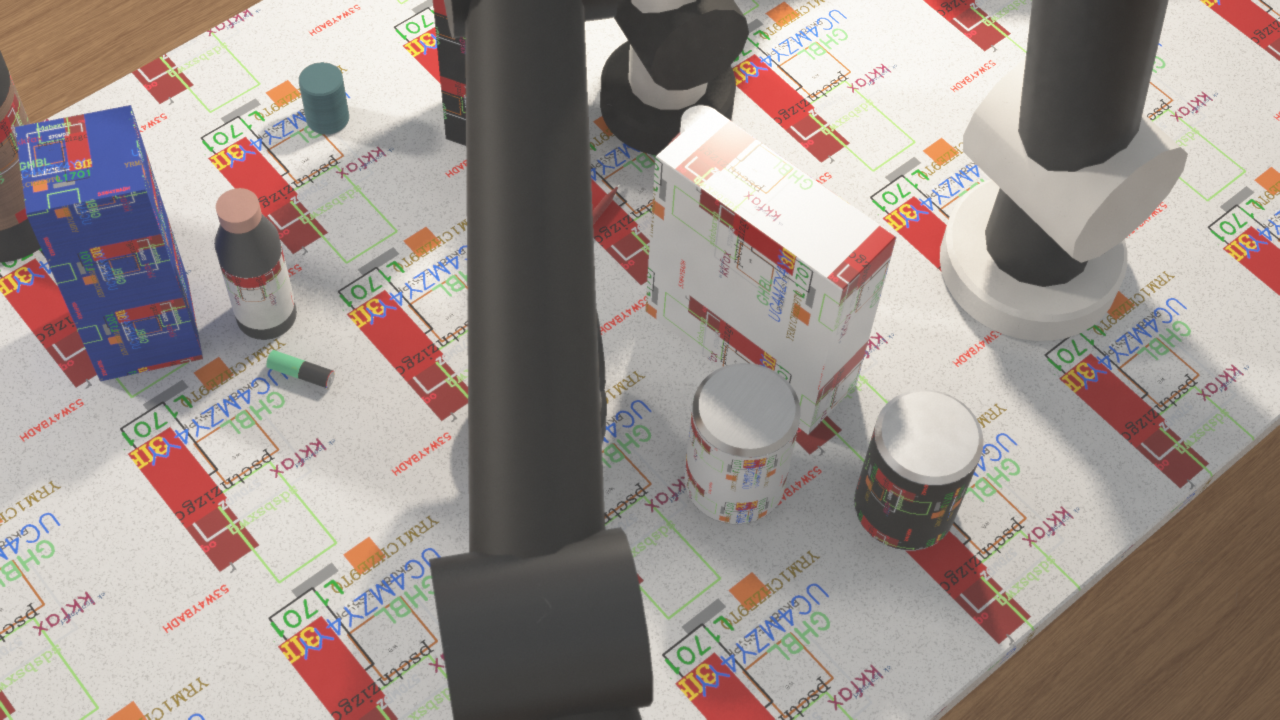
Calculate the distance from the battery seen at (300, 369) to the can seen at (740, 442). They're about 1.1 ft apart.
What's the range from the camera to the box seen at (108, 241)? It's about 3.9 ft away.
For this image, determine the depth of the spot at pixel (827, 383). About 4.2 ft.
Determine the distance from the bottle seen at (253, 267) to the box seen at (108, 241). Best guess: 0.4 ft.
